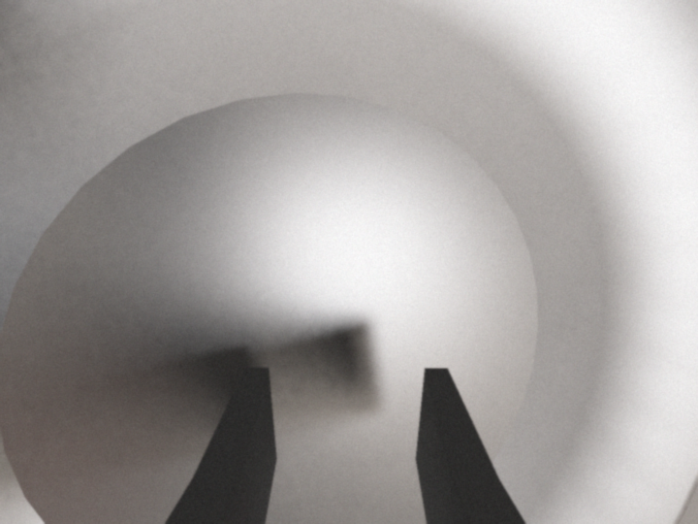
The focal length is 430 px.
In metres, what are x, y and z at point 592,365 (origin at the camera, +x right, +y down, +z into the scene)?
(0.061, 0.026, 0.108)

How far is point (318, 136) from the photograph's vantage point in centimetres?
7.8

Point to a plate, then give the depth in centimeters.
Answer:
(348, 249), 8.5 centimeters

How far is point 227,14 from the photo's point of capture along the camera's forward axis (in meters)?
0.065

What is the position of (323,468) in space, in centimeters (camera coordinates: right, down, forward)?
(-0.6, 4.5, 9.4)

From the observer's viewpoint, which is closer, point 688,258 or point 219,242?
point 219,242

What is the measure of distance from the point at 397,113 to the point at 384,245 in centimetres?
2.6

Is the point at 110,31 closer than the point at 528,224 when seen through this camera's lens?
Yes

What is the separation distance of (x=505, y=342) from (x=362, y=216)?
0.161 feet

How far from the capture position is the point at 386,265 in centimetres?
8.9

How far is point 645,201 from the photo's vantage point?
93 millimetres

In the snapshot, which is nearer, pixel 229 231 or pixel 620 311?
pixel 229 231

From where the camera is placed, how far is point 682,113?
8.4 cm

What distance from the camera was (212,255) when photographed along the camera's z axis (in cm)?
7.7

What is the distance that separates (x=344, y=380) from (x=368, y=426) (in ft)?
0.044

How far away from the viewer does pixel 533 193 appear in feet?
0.310

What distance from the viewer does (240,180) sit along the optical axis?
0.076 meters

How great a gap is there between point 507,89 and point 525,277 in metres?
0.043
